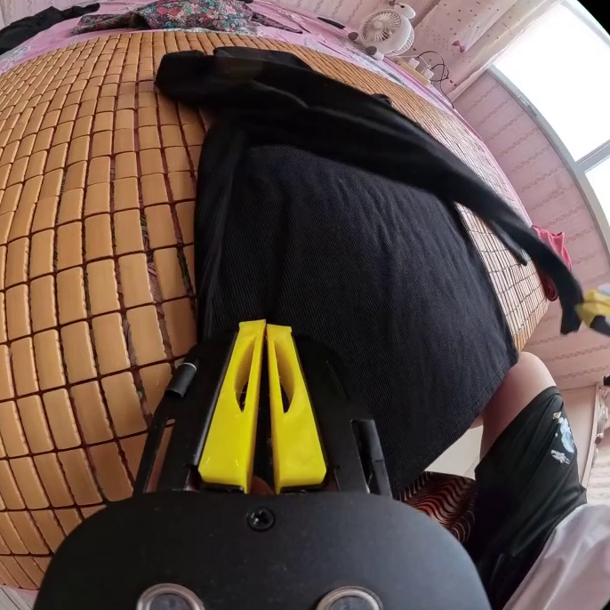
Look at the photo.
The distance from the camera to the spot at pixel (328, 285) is 20.4 centimeters.
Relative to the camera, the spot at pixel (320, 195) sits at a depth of 23.5 centimeters.
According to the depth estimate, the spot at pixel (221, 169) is 19.5 centimeters from the camera.
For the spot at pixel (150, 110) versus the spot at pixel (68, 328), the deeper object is the spot at pixel (150, 110).
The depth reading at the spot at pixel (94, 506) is 8.5 centimeters.
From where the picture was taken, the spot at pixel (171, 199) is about 17.2 centimeters away.
